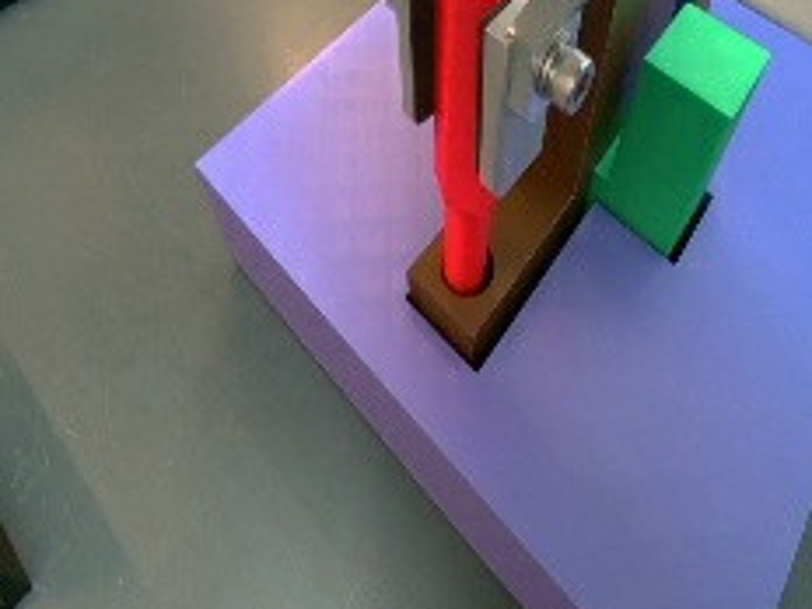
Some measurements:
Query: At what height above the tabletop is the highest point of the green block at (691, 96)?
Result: Measured up from the tabletop, the highest point of the green block at (691, 96) is at 10.8 cm.
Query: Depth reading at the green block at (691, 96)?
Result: From the viewpoint of this photo, the green block at (691, 96) is 16.6 cm away.
